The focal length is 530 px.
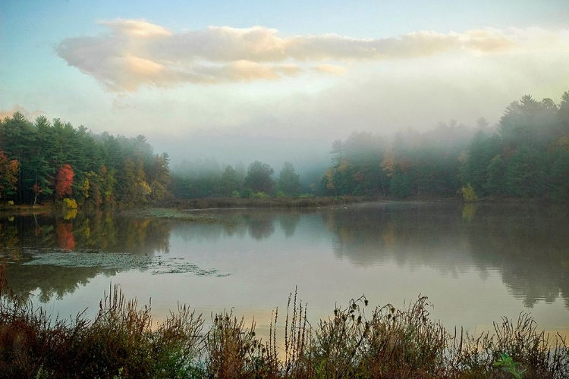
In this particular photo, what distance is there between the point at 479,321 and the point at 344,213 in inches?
1388

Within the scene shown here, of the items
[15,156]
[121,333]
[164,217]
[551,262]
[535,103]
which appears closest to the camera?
[121,333]

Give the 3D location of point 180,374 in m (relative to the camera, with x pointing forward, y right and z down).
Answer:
(5.80, -1.13, 2.02)

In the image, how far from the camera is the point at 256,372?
536cm

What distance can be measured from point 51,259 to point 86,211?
3870cm

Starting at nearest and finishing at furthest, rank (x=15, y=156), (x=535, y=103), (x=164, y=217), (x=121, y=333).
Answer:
(x=121, y=333)
(x=164, y=217)
(x=15, y=156)
(x=535, y=103)

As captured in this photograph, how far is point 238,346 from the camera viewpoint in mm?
5441

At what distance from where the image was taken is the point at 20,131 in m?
53.3

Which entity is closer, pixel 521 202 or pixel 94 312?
pixel 94 312

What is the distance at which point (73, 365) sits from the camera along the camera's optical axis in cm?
592

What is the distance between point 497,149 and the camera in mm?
65750

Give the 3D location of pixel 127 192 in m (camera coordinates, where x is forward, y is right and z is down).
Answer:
(71.81, -21.28, 0.36)

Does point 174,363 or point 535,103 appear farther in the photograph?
point 535,103

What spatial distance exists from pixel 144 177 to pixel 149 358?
7498 centimetres

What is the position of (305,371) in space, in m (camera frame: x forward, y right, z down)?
(5.39, 0.21, 1.85)

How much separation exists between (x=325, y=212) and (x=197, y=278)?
32.9 meters

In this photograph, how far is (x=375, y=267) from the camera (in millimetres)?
16516

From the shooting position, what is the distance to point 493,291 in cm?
1287

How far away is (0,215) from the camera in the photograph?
1721 inches

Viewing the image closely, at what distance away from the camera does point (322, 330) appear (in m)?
6.31

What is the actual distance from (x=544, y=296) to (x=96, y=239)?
64.9 ft

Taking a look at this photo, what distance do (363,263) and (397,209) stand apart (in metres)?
35.2

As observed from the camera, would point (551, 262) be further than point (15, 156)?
No
